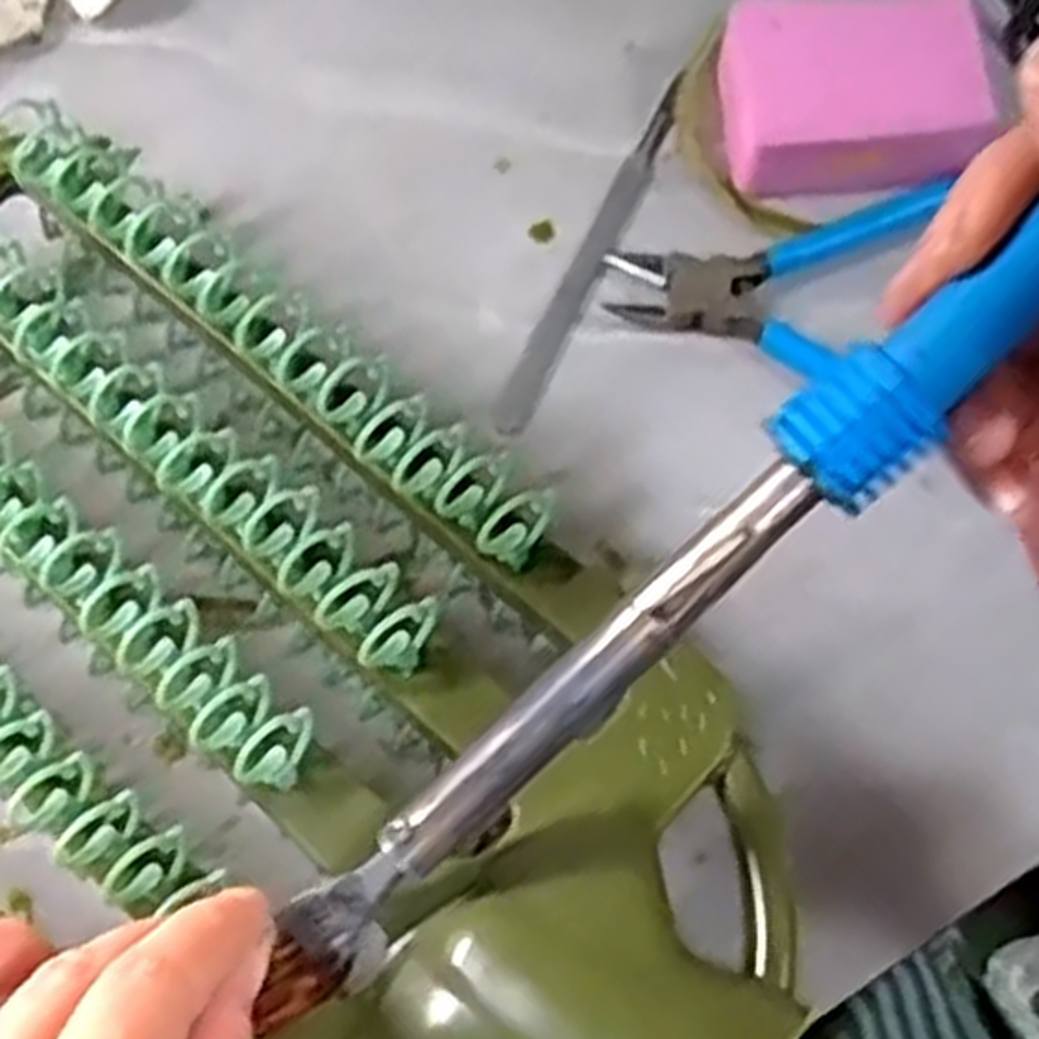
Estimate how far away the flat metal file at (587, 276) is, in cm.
43.2
